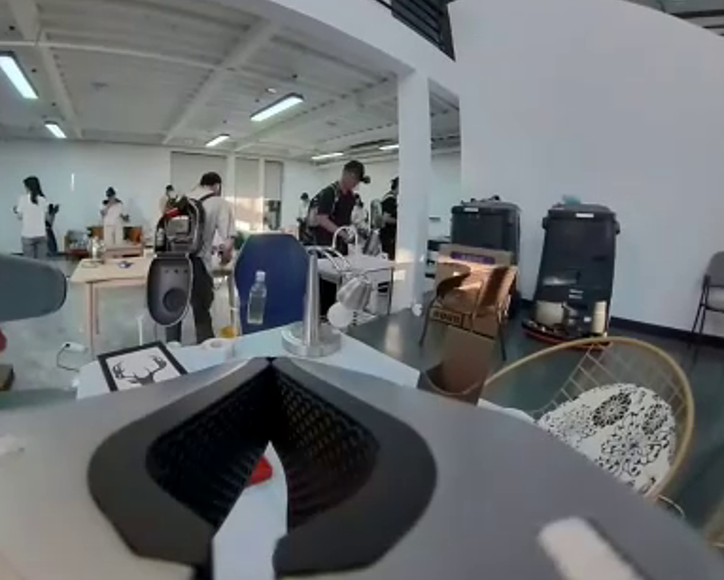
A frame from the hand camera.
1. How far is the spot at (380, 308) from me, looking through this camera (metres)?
Roughly 2.794 metres
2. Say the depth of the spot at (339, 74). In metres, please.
Roughly 2.707 metres
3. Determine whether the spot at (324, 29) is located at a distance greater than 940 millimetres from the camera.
Yep
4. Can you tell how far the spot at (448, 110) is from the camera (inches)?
Roughly 154.4 inches
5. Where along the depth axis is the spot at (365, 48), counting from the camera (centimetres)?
Roughly 181.5 centimetres
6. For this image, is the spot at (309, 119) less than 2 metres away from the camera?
Nope
